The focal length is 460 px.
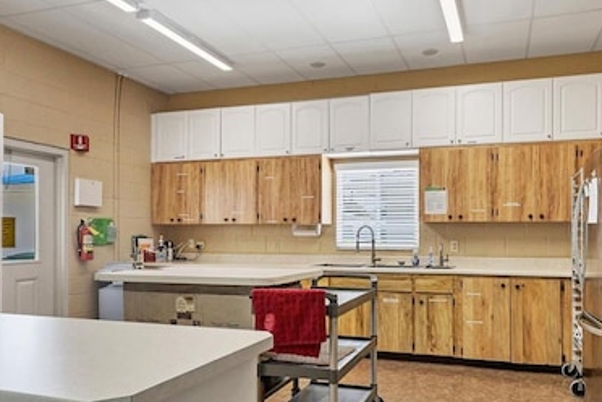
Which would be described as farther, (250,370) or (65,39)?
(65,39)

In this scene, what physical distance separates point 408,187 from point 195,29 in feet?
8.69

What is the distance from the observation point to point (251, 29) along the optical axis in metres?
4.43

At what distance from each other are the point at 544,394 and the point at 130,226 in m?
4.78

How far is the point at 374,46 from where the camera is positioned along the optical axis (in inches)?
181

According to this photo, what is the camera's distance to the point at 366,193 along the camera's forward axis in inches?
215

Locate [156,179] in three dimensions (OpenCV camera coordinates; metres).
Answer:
(-1.73, -0.24, 6.15)

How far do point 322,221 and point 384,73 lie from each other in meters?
1.82

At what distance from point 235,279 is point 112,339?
5.75 ft

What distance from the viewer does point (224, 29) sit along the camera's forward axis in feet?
14.7

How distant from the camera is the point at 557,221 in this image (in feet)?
13.7

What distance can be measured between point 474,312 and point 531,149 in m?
1.67

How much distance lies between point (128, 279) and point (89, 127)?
102 inches

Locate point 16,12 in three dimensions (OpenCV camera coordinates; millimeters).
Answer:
(-2257, -1511, 4384)

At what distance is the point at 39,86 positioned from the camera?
4937 mm

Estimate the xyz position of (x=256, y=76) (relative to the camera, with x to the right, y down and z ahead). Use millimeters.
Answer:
(-468, -1417, 5691)

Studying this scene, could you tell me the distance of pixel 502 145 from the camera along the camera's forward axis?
4.42 metres

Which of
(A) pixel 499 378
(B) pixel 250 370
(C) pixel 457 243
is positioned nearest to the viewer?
(B) pixel 250 370

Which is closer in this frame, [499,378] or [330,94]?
[499,378]

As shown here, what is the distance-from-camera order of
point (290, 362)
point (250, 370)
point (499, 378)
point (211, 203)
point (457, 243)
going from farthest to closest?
1. point (211, 203)
2. point (457, 243)
3. point (499, 378)
4. point (290, 362)
5. point (250, 370)

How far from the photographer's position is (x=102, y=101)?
5.60 meters

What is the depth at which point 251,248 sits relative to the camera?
5956 millimetres
